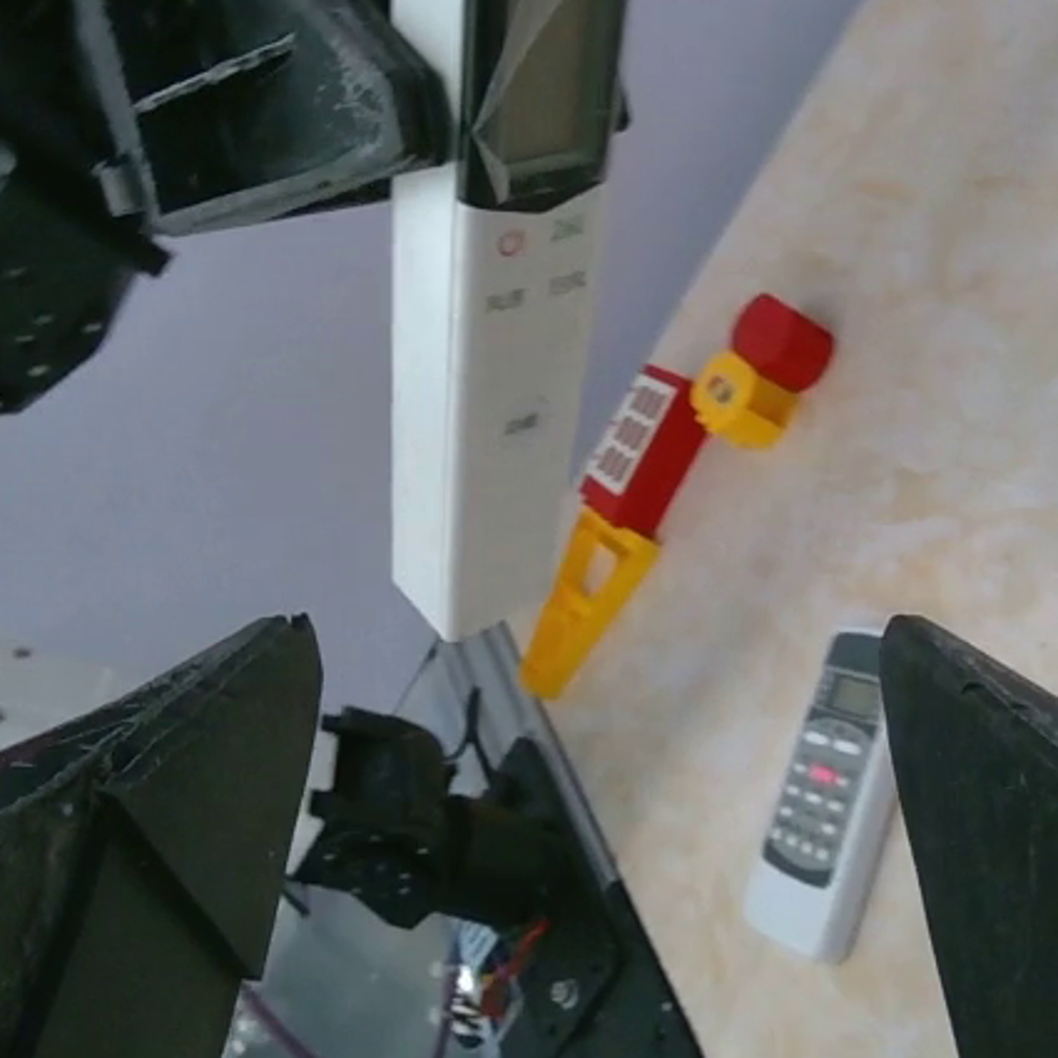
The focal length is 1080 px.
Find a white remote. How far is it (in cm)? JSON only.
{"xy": [835, 792], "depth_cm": 42.8}
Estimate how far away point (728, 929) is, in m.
0.472
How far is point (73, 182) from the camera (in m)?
0.293
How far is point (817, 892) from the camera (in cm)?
41.8
